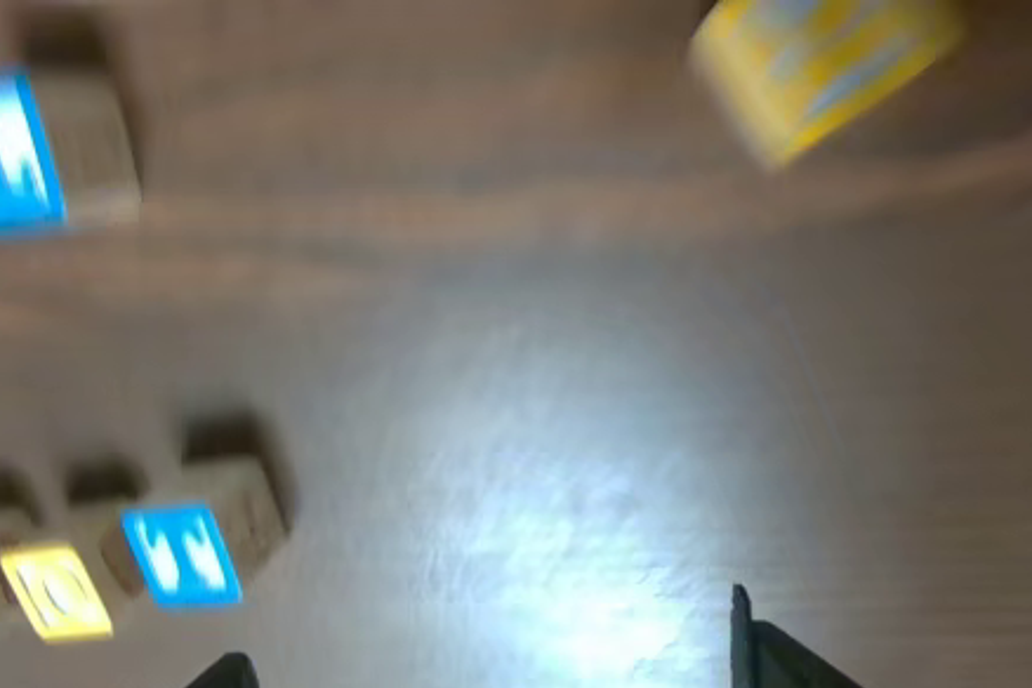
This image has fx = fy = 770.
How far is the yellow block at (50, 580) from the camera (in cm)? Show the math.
True size ≈ 3.2 cm
Opposite edges: (33, 547), (80, 640)
Apparent size = √((80 − 33)² + (640 − 547)²) = 104 px
Distance = focal length × true size ÷ apparent size = 770 × 3.2 ÷ 104 = 23.7 cm
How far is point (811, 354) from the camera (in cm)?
18.3
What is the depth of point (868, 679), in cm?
21.1
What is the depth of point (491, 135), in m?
0.181
